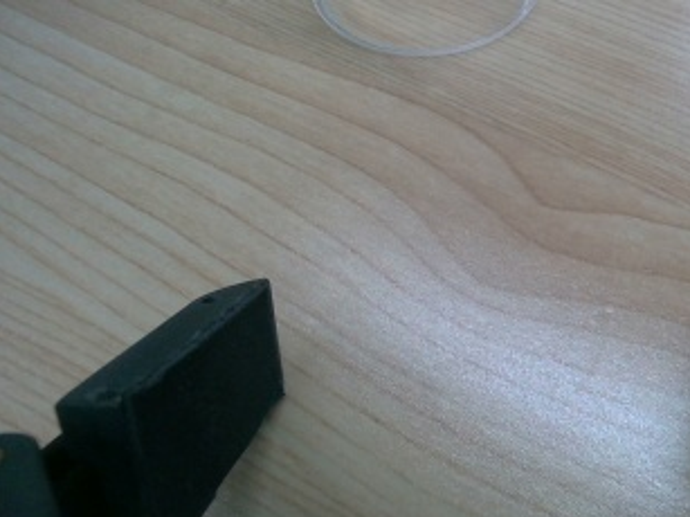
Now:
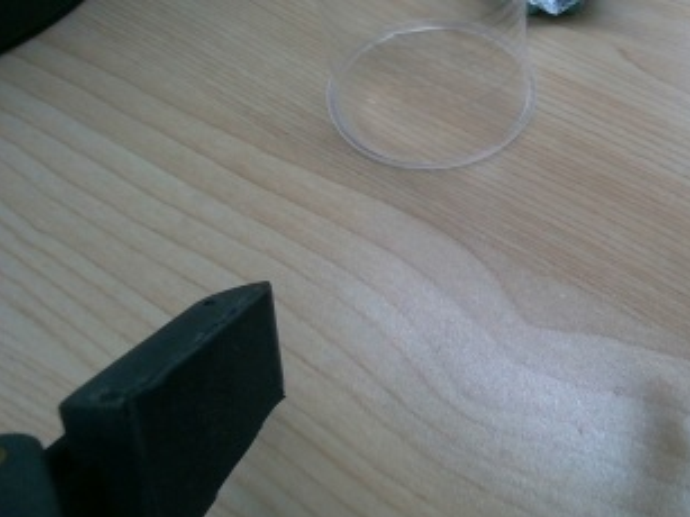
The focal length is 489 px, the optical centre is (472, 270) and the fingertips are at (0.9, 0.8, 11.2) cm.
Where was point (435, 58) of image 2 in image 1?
out of view
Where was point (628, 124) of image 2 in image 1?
[641, 10]
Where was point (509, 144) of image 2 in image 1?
[511, 31]
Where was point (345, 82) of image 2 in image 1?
out of view
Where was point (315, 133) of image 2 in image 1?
[298, 24]
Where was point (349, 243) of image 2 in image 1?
[340, 130]
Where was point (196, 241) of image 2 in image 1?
[165, 132]
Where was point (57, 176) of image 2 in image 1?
[3, 70]
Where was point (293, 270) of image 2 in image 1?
[277, 158]
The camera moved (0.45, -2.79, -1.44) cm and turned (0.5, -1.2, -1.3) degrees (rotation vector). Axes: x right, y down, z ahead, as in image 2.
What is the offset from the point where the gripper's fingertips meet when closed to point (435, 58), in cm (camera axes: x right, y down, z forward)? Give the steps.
Match in image 1: out of view, so can't triangulate
Estimated depth ≈ 17.5 cm
Right of the camera = (x - centre x) * depth / focal length = (435 - 472) * 17.5 / 489 = -1.3 cm
Down from the camera = (y - centre y) * depth / focal length = (58 - 270) * 17.5 / 489 = -7.6 cm
Offset = (right, down, depth) - fingertips = (-1.3, -7.6, 17.5) - (0.9, 0.8, 11.2) = (-2.2, -8.4, 6.3) cm
Would the fingertips close on that exact spot? no
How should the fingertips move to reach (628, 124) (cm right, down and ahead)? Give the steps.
Match in image 1: (641, 10)
Lens distortion: small
With the camera's turn undone = (641, 10) rotated by (-0.5, 1.2, 1.3) degrees = (658, 18)
Parallax in y = 18 - 124 = -106 px
Pixels from centre = 18 - 270 = -252 px
Depth = (focal length * move down - pixels from centre * move ahead) / parallax = (489 * (-2.79) - (-252) * (-1.44)) / (-106) = (-1364.31 - 362.88) / (-106) = -1727.19 / (-106) = 16.3 cm
Right of the camera = (x - centre x) * depth / focal length = (628 - 472) * 16.3 / 489 = 5.2 cm
Down from the camera = (y - centre y) * depth / focal length = (124 - 270) * 16.3 / 489 = -4.9 cm
Offset = (right, down, depth) - fingertips = (5.2, -4.9, 16.3) - (0.9, 0.8, 11.2) = (4.3, -5.7, 5.1) cm
Would the fingertips close on that exact spot? no
